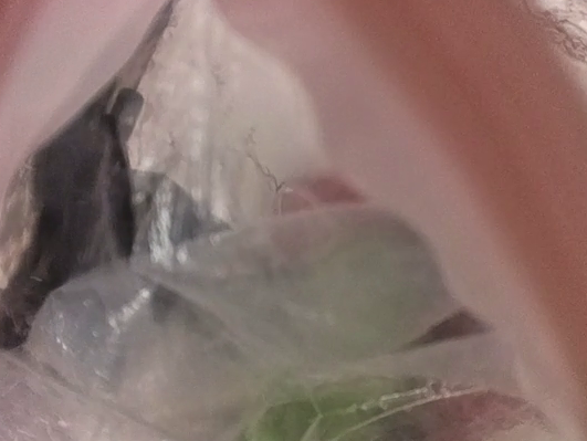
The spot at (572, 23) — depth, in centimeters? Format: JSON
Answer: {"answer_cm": 14.1}
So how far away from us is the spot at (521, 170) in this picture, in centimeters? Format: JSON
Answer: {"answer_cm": 15.0}
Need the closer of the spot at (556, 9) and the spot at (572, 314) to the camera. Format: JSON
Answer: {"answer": "spot at (572, 314)"}
